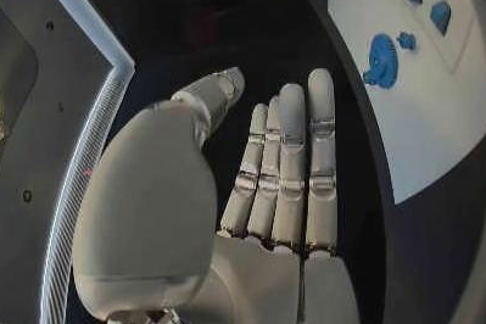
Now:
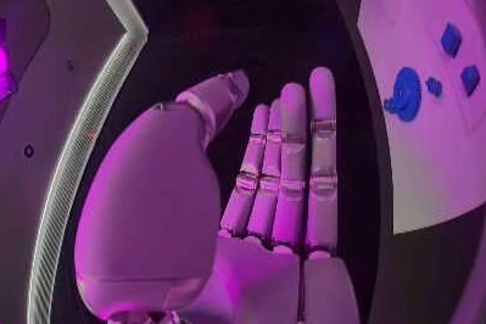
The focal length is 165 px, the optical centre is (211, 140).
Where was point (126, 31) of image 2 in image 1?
[112, 66]
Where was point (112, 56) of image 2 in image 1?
[102, 93]
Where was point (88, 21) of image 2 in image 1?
[75, 61]
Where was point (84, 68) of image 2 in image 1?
[75, 108]
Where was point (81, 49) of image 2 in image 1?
[70, 89]
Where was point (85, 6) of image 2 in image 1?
[72, 47]
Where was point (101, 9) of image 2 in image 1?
[87, 47]
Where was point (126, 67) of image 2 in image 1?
[116, 102]
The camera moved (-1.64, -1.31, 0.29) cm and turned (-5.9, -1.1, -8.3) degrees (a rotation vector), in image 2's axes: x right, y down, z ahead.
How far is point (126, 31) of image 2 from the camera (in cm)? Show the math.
Match in image 1: (112, 66)
Lens distortion: too large to triangulate
Depth ≈ 165.6 cm
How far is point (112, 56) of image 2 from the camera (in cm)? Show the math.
Match in image 1: (102, 93)
Lens distortion: too large to triangulate
Depth ≈ 150.2 cm
